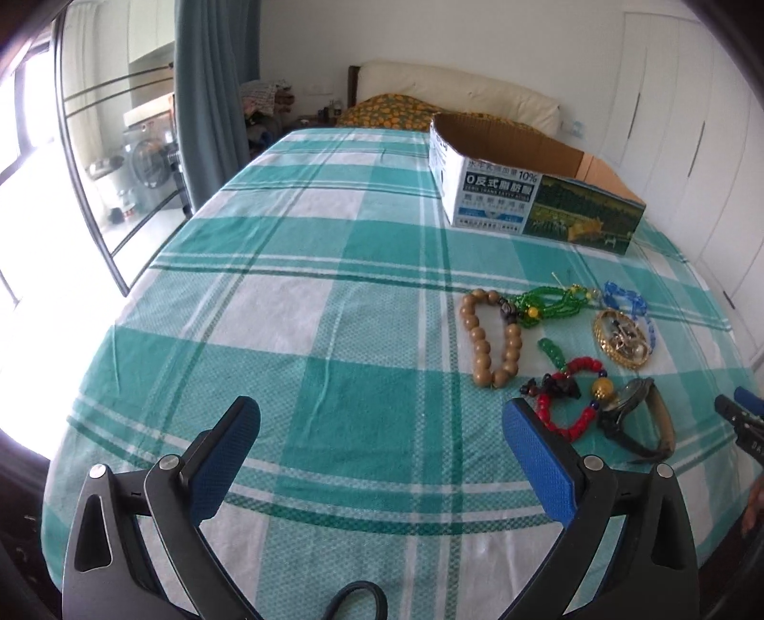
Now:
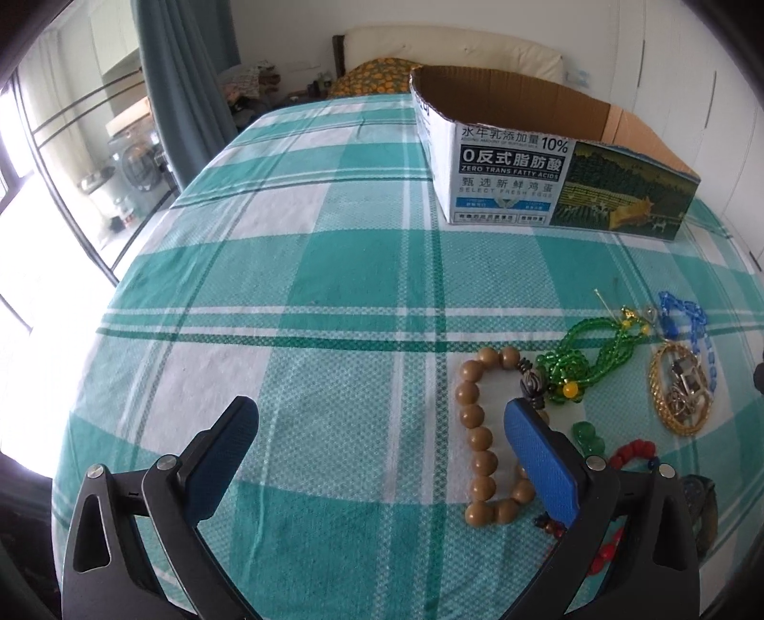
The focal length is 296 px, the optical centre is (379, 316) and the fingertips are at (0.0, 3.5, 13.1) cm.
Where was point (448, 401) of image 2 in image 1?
[455, 316]
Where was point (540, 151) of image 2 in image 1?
[517, 180]
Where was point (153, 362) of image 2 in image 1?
[223, 286]
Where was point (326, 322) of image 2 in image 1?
[372, 269]
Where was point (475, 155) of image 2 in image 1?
[475, 179]
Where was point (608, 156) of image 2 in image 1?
[566, 186]
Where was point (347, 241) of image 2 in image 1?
[382, 227]
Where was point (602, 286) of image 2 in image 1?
[558, 272]
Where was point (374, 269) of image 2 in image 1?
[402, 245]
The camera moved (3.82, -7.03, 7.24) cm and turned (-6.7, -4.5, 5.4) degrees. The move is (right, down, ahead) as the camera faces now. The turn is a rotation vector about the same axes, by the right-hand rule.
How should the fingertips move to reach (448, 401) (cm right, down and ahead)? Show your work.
In image 1: (455, 316)
Lens distortion: small
Without the rotation = (455, 316) rotated by (6.7, 4.5, -5.4) degrees = (479, 272)
Parallax in y = 272 - 401 = -129 px
Pixels from centre = 272 - 316 = -44 px
Depth = (focal length * move down - pixels from centre * move ahead) / parallax = (296 * (-7.03) - (-44) * 7.24) / (-129) = (-2080.88 - (-318.56)) / (-129) = -1762.32 / (-129) = 13.7 cm
Right of the camera ≈ 3.4 cm
Down from the camera ≈ 4.1 cm
From the fingertips = (right, down, depth) - fingertips = (3.4, 4.1, 13.7) - (0.0, 3.5, 13.1) = (3.4, 0.6, 0.6) cm
Between the fingers? maybe
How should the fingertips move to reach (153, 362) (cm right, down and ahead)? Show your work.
In image 1: (223, 286)
Lens distortion: too large to triangulate
Depth by eye ≈ 15.4 cm
Right of the camera ≈ -15.2 cm
Down from the camera ≈ 3.1 cm
From the fingertips = (right, down, depth) - fingertips = (-15.2, 3.1, 15.4) - (0.0, 3.5, 13.1) = (-15.2, -0.4, 2.3) cm
Between the fingers? no
